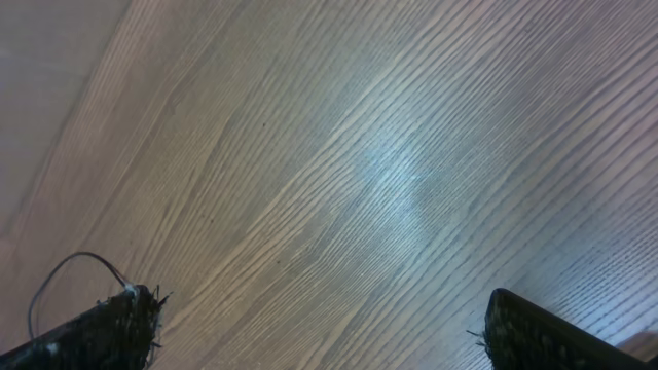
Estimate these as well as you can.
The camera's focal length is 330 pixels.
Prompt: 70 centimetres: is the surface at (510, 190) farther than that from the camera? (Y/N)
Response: N

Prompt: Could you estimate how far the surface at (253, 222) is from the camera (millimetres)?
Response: Somewhere near 436 millimetres.

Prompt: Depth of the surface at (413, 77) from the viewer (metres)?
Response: Somewhere near 0.356 metres.

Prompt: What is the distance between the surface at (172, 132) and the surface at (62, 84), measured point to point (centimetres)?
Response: About 21.1 centimetres, straight-line.

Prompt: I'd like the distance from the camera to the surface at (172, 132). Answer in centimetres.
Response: Maybe 47.7 centimetres.

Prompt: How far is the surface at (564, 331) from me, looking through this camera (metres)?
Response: The surface at (564, 331) sits about 0.068 metres away.

